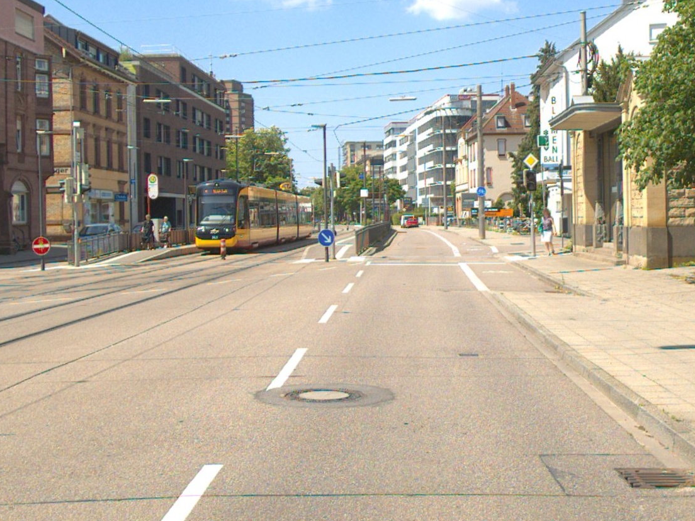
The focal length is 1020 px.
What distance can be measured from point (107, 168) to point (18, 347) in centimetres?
6653

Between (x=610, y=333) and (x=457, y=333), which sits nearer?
(x=610, y=333)

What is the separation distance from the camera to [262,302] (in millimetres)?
19475

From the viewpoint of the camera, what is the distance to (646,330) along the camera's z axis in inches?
506

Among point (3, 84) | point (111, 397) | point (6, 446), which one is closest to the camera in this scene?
point (6, 446)

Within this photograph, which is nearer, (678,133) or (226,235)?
(678,133)

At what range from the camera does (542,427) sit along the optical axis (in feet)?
25.0

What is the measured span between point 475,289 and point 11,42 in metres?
45.4

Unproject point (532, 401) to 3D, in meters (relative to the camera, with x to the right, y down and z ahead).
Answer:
(1.59, 1.15, 8.73)

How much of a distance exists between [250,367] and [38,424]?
321cm

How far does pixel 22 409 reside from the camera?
8.92 m

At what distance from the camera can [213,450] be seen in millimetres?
7138

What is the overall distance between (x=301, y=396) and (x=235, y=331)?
561 cm

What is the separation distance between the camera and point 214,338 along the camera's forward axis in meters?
13.9

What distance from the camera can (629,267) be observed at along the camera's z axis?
1061 inches

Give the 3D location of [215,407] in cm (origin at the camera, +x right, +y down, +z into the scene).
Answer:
(-108, 115, 857)

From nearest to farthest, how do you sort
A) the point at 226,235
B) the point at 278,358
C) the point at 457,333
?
the point at 278,358 → the point at 457,333 → the point at 226,235

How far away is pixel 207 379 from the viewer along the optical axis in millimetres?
10242

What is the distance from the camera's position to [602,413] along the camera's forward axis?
8133 millimetres

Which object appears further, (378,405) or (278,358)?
(278,358)

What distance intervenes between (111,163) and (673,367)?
73.8 m

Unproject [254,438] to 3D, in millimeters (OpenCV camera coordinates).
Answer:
(-662, 1204, 7360)

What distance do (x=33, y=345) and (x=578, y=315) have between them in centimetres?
786
